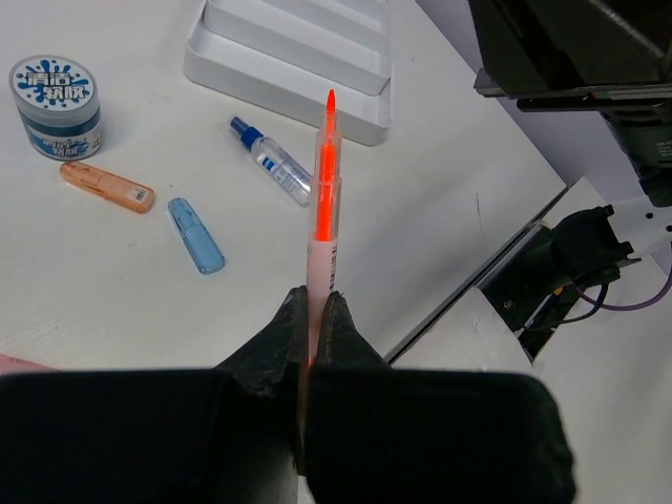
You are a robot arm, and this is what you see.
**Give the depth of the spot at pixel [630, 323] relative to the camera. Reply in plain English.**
Estimated at 25.9 inches.

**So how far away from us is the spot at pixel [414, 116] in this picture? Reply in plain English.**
25.0 inches from the camera.

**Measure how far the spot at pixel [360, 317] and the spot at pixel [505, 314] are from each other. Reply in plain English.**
I'd say 8.4 inches.

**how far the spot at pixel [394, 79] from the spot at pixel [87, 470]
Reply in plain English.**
Roughly 27.4 inches in a straight line.

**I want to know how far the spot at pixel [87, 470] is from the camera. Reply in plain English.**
1.2 inches or so.

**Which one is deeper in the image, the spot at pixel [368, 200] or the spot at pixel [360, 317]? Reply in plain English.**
I think the spot at pixel [368, 200].

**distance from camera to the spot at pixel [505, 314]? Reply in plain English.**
The spot at pixel [505, 314] sits about 21.3 inches away.

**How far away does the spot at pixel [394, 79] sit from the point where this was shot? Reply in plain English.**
That's 25.6 inches.

